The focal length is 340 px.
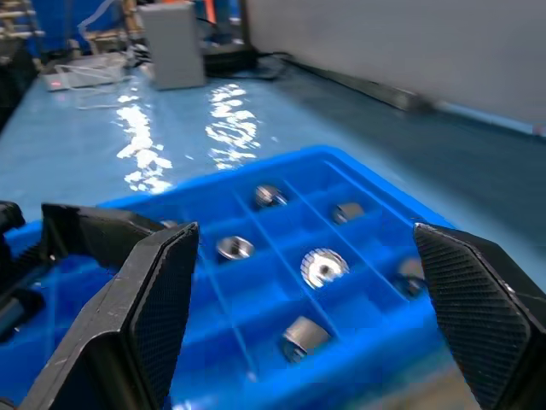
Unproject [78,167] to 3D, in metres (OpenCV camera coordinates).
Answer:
(-0.283, -0.059, 0.497)

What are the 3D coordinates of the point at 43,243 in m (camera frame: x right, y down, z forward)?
(-0.122, 0.020, 0.181)

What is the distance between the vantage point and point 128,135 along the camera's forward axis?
0.589 metres

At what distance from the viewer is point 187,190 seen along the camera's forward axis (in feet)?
1.045

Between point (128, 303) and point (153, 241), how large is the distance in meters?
0.022

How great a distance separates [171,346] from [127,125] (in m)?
0.634

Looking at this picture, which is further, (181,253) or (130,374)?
(181,253)

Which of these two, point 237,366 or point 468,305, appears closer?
point 468,305

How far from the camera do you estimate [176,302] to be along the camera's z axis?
82 millimetres

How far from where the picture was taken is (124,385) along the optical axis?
0.061 m

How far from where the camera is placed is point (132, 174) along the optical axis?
0.468m

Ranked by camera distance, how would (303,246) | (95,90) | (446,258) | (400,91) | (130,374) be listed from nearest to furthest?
1. (130,374)
2. (446,258)
3. (303,246)
4. (400,91)
5. (95,90)

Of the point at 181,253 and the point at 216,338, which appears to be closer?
the point at 181,253

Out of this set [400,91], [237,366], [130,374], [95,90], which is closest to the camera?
[130,374]

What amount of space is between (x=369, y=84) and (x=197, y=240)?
26.93 inches

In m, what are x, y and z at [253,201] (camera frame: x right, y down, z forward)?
(-0.014, -0.006, 0.342)

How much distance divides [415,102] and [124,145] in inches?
20.39

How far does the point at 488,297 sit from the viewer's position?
7.0 centimetres

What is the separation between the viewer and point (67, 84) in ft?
2.961

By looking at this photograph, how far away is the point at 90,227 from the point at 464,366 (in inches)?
6.35

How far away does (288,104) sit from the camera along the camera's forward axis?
68.0 cm

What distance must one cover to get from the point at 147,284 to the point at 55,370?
0.068 feet

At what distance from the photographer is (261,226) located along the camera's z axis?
0.297m
